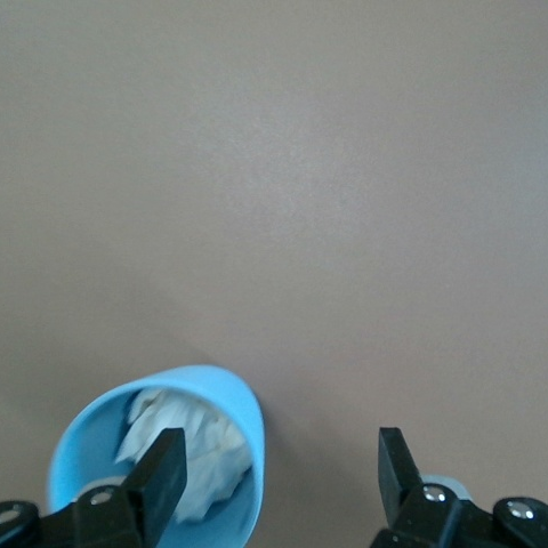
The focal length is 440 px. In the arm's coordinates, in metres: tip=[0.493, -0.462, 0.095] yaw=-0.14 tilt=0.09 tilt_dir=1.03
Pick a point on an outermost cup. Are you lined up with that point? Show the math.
Outermost cup: at (89, 444)
Where the gripper would land: (287, 380)
Error right in the picture: about -0.077 m
Error up in the picture: about -0.003 m
Picture right, in the arm's axes = (cos(yaw), sin(yaw)) = (cos(-0.14), sin(-0.14)) = (0.990, -0.140)
Picture up, in the arm's axes = (-sin(yaw), cos(yaw)) = (0.140, 0.990)
Move = error right * picture right + error up * picture up = -0.077 * (0.990, -0.140) + (-0.003) * (0.140, 0.990) = (-0.077, 0.008) m
Goal = tip + move = (0.493, -0.462) + (-0.077, 0.008) = (0.416, -0.454) m
Distance to move = sqrt((-0.077)^2 + 0.008^2) = 0.077 m
Lined up (within 0.02 m)? 0.077 >= 0.02, so no
